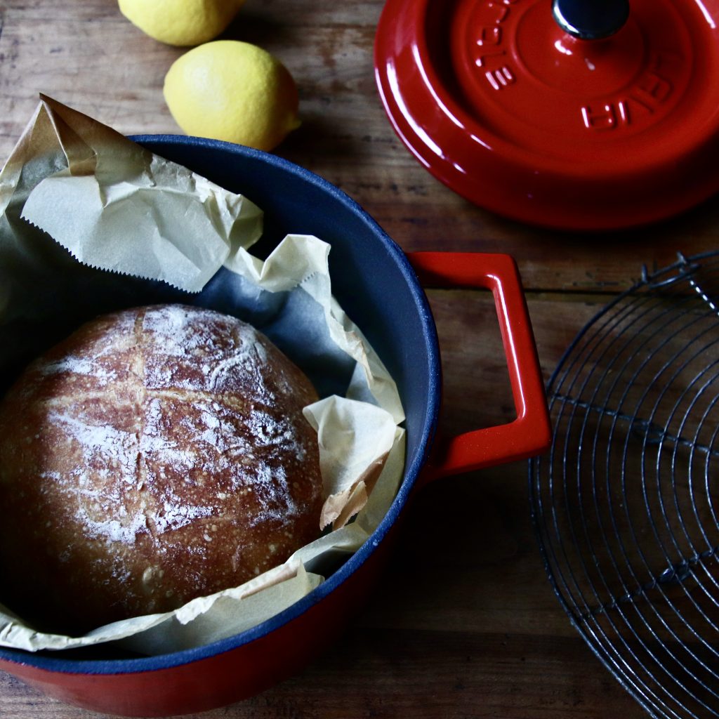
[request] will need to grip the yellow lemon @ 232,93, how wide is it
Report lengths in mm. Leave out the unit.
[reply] 56
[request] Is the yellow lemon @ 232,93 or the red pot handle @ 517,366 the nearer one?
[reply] red pot handle
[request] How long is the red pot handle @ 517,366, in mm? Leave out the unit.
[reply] 95
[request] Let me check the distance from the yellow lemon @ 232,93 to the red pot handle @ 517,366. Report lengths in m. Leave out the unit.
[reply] 0.242
